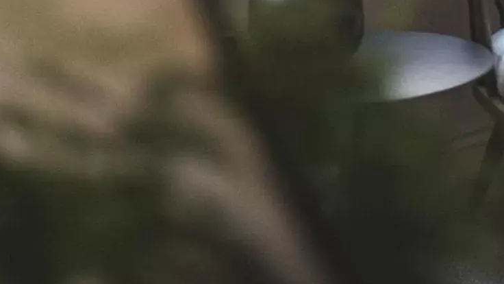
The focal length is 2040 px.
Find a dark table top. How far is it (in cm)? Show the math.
Pixel: (423, 63)
Edges: (359, 56), (493, 64)
Apparent size = √((493 - 359)² + (64 - 56)²) = 134 px
True size ≈ 25.1 cm
Depth = focal length · true size / apparent size = 2040 · 25.1 / 134 = 382.1 cm
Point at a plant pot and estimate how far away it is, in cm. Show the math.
Pixel: (307, 8)
Edges: (249, 0), (364, 18)
Apparent size = √((364 - 249)² + (18 - 0)²) = 116 px
True size ≈ 22.1 cm
Depth = focal length · true size / apparent size = 2040 · 22.1 / 116 = 388.7 cm
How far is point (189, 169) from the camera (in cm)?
374.7
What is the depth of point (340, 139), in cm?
364.3
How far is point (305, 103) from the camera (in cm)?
371.1
